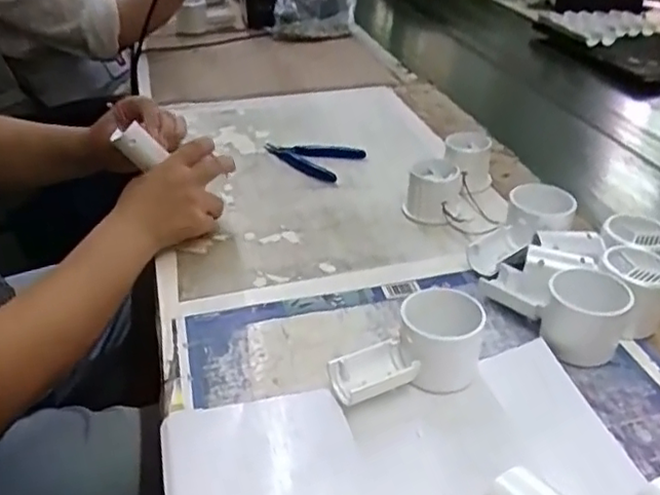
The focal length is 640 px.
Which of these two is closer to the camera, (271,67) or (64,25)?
(64,25)

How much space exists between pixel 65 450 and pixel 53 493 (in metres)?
0.047

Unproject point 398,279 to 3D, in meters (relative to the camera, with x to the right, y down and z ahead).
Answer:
(0.062, 0.029, 0.578)

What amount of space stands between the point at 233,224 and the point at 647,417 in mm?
397

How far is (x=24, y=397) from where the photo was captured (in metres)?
0.483

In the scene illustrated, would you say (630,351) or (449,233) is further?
(449,233)

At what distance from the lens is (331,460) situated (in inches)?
16.34

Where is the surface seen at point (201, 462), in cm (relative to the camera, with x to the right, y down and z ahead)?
(-8.3, 13.8, 41.1)

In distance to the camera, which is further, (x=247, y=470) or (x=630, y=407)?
(x=630, y=407)

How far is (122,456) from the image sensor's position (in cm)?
62.1

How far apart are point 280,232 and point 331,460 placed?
27.4 centimetres

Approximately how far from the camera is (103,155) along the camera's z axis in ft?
2.208

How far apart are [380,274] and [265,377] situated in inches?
6.33

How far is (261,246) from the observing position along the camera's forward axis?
62.5 cm

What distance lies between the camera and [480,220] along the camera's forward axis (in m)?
0.636

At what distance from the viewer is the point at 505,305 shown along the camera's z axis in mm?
545

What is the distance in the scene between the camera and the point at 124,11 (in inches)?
41.64

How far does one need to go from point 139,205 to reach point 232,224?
0.337 ft

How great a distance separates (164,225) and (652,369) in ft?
1.366

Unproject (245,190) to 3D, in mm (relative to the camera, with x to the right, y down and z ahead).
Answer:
(-96, -65, 727)

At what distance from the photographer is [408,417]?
17.49 inches

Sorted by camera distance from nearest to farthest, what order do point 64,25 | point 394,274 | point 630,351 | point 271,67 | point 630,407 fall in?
1. point 630,407
2. point 630,351
3. point 394,274
4. point 64,25
5. point 271,67

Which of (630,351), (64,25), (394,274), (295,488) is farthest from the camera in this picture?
(64,25)
